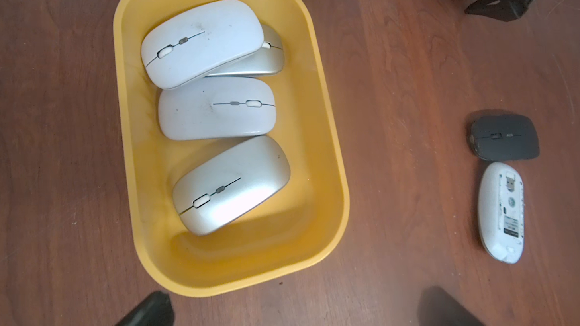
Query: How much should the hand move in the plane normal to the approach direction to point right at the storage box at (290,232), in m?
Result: 0.009 m to the left / 0.109 m down.
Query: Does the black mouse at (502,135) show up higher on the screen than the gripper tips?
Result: Yes.
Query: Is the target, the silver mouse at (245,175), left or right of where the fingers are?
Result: Left.
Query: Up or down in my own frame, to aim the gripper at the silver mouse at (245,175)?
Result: Down.
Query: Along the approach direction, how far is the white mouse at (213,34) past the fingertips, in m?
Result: Around 0.192 m.
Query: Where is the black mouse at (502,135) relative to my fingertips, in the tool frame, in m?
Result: 0.268 m to the right / 0.061 m down / 0.257 m forward.
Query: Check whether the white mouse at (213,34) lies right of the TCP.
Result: No.
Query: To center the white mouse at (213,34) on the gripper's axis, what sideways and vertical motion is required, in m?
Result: 0.076 m to the left / 0.063 m up.
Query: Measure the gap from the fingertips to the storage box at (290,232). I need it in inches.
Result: Around 7.1 in.
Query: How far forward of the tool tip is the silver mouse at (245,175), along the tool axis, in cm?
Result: Around 14.6 cm.
